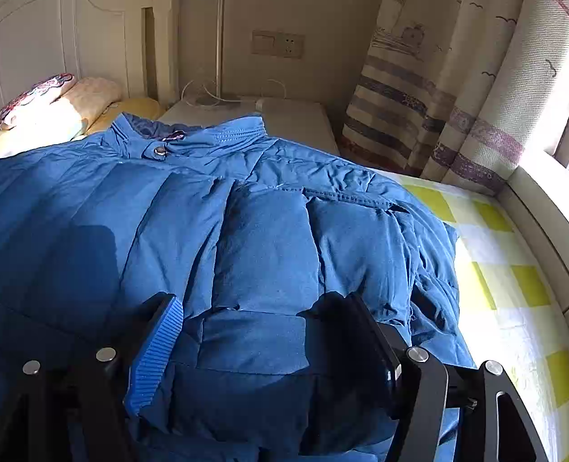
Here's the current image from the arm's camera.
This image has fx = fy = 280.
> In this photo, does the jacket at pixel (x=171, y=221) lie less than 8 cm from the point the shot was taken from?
no
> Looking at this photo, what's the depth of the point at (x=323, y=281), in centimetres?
12.1 cm
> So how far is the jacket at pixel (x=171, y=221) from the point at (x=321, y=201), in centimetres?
8.6 cm
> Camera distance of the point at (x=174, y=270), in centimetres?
11.8 cm
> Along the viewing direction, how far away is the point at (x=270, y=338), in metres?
0.100 m
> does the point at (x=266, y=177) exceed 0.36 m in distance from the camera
no
